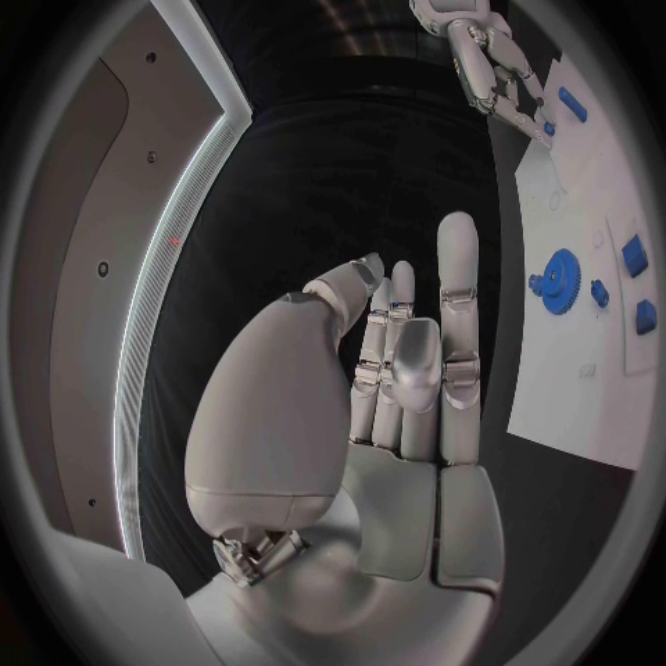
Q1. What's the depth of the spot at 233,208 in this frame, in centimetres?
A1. 88.1cm.

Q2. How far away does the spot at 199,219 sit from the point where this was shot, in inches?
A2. 40.6in.

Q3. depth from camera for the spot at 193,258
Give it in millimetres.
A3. 939mm.

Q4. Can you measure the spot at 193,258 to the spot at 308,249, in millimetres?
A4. 845mm.

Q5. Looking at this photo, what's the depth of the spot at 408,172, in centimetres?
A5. 57.8cm.

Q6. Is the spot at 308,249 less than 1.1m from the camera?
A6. Yes.

